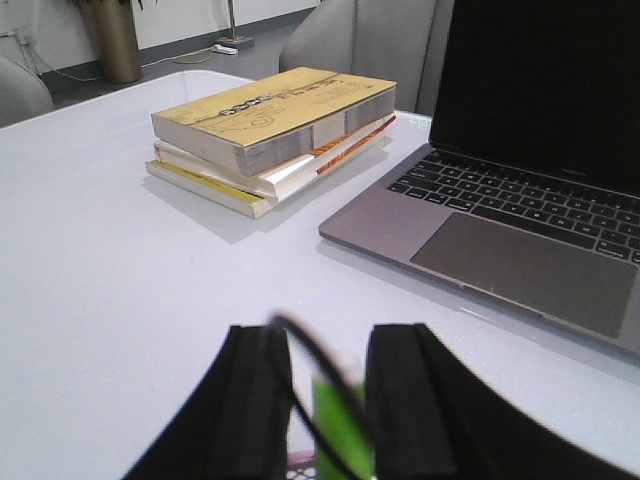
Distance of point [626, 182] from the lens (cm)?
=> That's 44.5 centimetres.
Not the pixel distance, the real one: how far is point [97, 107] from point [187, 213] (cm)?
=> About 34.2 centimetres, straight-line.
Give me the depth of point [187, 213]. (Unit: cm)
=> Looks like 44.9 centimetres.
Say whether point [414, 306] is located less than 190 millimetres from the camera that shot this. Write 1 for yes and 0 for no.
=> 0
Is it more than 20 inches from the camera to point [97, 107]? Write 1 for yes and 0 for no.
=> 1
